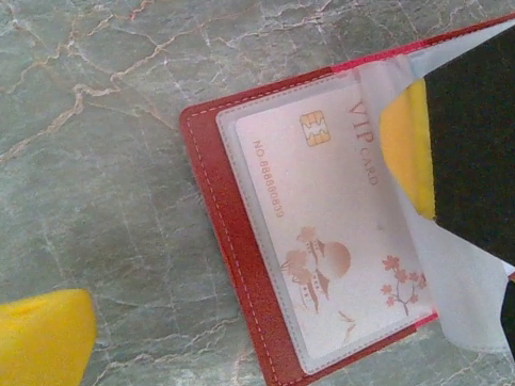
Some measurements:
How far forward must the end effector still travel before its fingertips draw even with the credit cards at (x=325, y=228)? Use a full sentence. The axial distance from the jaws to the credit cards at (x=325, y=228) is 2.0in.
